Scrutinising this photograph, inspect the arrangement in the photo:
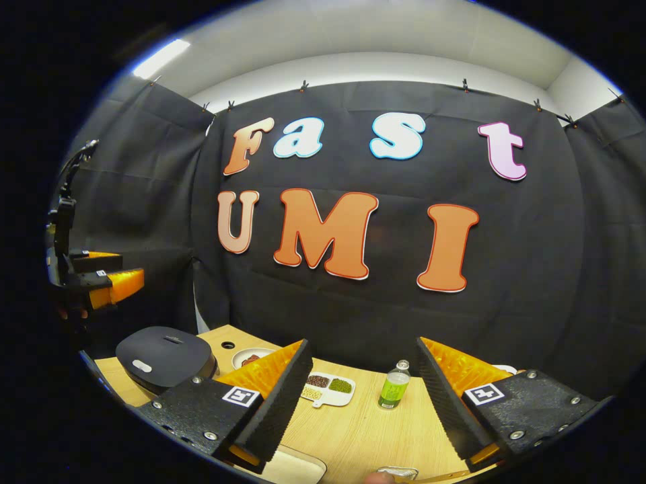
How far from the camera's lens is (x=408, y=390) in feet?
1.564

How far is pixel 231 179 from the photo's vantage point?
0.904m

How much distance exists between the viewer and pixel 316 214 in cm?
73.1

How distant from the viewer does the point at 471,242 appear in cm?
54.1

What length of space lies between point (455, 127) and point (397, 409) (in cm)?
103.5

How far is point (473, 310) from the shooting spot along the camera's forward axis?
0.526 meters

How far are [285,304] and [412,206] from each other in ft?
1.985

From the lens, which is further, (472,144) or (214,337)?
(214,337)

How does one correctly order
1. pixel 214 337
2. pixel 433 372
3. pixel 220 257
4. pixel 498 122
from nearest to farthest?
pixel 433 372, pixel 498 122, pixel 214 337, pixel 220 257

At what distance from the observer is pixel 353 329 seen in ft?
2.250

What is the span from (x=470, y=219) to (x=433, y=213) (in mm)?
119

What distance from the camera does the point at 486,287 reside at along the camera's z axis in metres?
0.513

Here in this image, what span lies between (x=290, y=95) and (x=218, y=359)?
4.177ft

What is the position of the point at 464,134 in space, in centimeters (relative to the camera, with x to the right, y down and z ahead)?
(46.6, -43.5, 54.2)

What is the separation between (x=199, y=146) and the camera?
97.3cm

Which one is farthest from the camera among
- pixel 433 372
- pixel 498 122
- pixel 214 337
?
pixel 214 337

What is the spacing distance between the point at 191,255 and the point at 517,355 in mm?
1587

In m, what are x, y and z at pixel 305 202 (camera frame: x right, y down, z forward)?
(-0.063, -0.158, 0.746)

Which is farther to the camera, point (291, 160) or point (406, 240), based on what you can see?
point (291, 160)

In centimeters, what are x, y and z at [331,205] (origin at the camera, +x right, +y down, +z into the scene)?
(2.6, -13.8, 71.1)

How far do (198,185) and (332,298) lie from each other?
2.983 ft

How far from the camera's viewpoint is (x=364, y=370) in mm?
619

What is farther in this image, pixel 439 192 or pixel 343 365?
pixel 343 365
